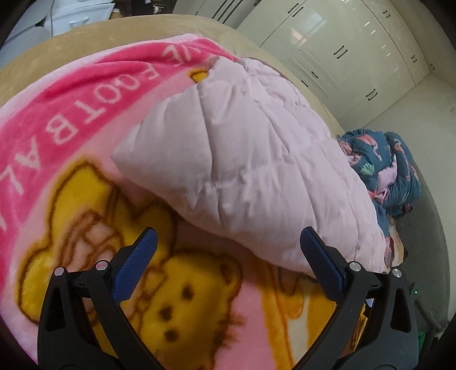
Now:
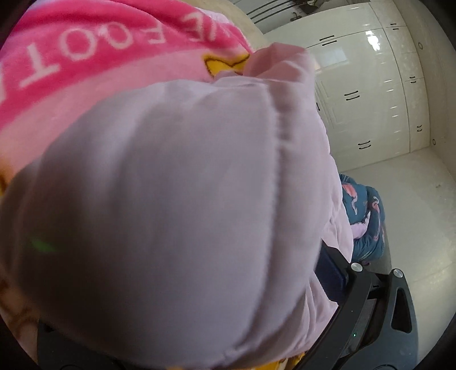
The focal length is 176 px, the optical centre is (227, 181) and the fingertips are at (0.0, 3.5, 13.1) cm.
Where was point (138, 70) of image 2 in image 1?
[151, 98]
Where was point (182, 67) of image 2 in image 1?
[177, 85]
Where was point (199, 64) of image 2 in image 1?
[187, 80]
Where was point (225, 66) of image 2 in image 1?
[206, 74]
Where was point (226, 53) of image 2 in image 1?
[203, 64]
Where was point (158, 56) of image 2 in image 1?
[159, 85]
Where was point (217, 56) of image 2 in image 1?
[198, 69]
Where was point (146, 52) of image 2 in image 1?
[150, 85]
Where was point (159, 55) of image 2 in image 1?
[159, 84]
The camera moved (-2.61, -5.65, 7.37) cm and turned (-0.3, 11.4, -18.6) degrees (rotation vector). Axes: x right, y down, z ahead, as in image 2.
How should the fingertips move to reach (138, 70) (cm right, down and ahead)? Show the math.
Same point in image 1: (151, 98)
Lens distortion: too large to triangulate
Depth by eye ≈ 11.4 cm
Right of the camera ≈ -7.7 cm
Down from the camera ≈ -9.5 cm
Offset = (right, down, depth) − fingertips = (-7.7, -9.5, 11.4) − (0.0, 3.5, 13.1) = (-7.7, -13.0, -1.7) cm
Would the fingertips close on that exact spot? no
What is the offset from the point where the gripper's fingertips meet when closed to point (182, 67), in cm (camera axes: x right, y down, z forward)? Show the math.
Same point in image 1: (177, 85)
Lens distortion: too large to triangulate
Depth by eye ≈ 16.1 cm
Right of the camera ≈ -5.0 cm
Down from the camera ≈ -12.7 cm
Offset = (right, down, depth) − fingertips = (-5.0, -12.7, 16.1) − (0.0, 3.5, 13.1) = (-5.0, -16.2, 3.0) cm
Would the fingertips close on that exact spot? no
